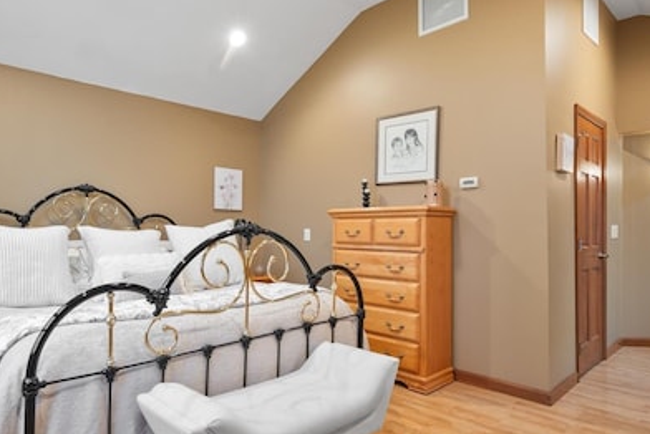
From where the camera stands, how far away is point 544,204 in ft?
10.5

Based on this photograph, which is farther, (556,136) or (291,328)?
(556,136)

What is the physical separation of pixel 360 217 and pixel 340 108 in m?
1.31

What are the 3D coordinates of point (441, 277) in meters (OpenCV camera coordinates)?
(0.82, 0.46, 3.44)

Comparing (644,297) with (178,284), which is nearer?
(178,284)

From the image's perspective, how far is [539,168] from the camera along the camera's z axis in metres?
3.22

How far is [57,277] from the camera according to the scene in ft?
8.14

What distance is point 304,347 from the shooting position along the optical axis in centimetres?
239

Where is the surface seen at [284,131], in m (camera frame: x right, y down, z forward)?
(-0.49, -0.93, 4.84)

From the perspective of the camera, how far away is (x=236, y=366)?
6.58 feet

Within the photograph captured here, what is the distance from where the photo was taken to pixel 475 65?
353 centimetres

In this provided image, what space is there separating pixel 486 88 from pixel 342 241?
1519 mm

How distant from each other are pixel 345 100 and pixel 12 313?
330 cm

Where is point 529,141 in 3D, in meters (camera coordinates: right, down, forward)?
(1.32, -0.50, 3.26)

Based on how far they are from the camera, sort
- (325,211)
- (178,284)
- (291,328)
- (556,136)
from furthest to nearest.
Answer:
(325,211)
(556,136)
(178,284)
(291,328)

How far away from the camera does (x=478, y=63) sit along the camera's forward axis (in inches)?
138

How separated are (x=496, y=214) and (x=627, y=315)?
99.3 inches

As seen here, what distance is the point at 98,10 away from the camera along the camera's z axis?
310 centimetres

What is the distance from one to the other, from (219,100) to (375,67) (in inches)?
62.3

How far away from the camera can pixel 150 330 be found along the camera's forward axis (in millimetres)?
1697

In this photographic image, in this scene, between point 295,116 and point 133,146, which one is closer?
point 133,146

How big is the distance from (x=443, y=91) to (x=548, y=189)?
1.06m

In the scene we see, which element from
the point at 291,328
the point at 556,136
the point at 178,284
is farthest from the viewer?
the point at 556,136
